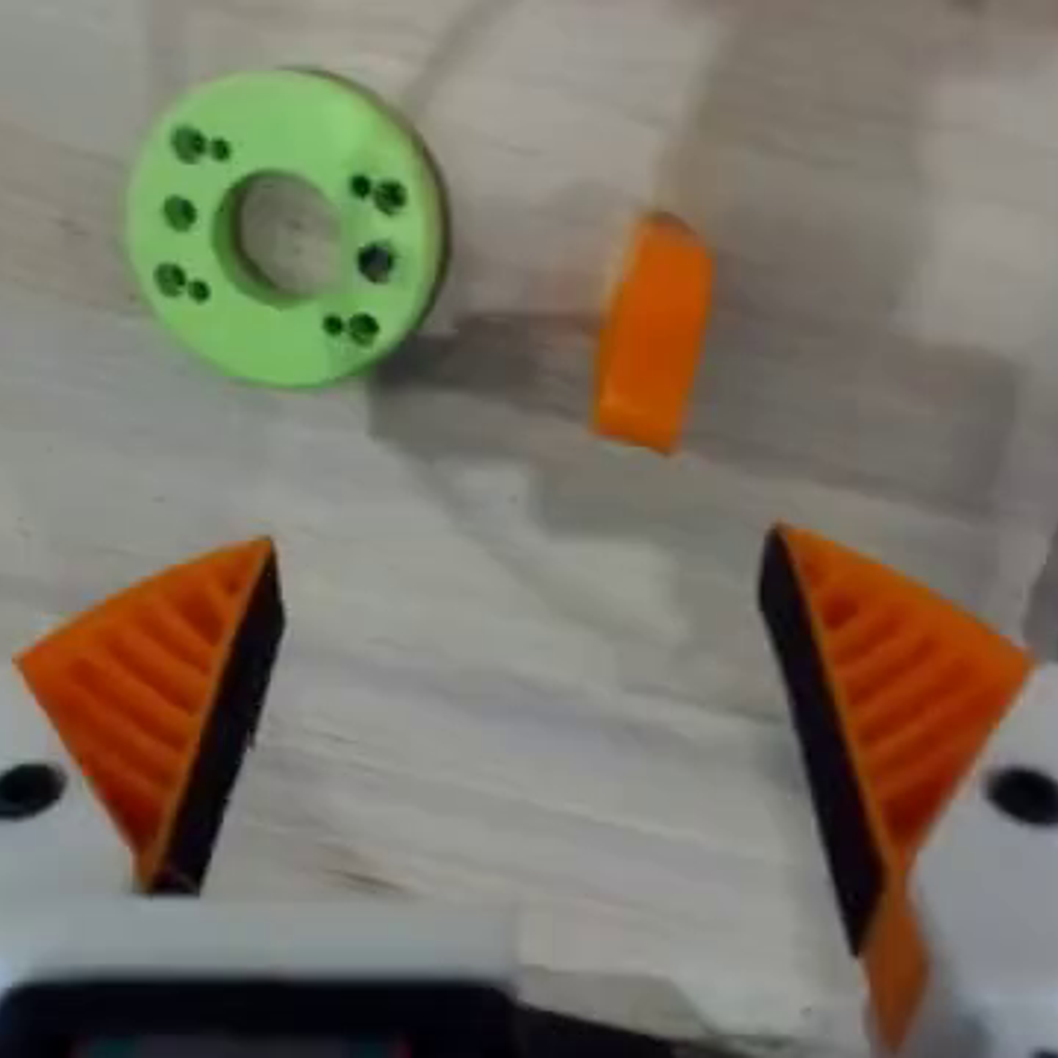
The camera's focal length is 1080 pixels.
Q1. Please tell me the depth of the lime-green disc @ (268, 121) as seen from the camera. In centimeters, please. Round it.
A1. It's about 29 centimeters away.

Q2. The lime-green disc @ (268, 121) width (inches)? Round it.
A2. Close to 4 inches.

